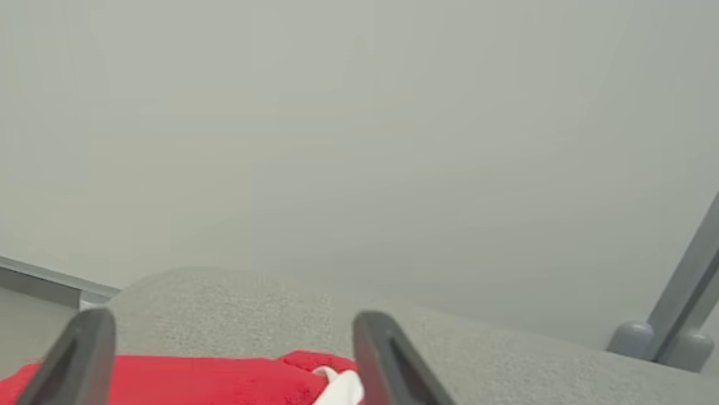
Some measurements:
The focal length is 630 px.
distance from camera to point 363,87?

73.2 centimetres, roughly.

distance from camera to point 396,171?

76.5 centimetres, roughly.

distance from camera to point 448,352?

46.2 centimetres, roughly.

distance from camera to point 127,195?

84.5 centimetres, roughly.

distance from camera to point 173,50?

74.9 centimetres, roughly.

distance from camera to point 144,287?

50.5 centimetres, roughly.

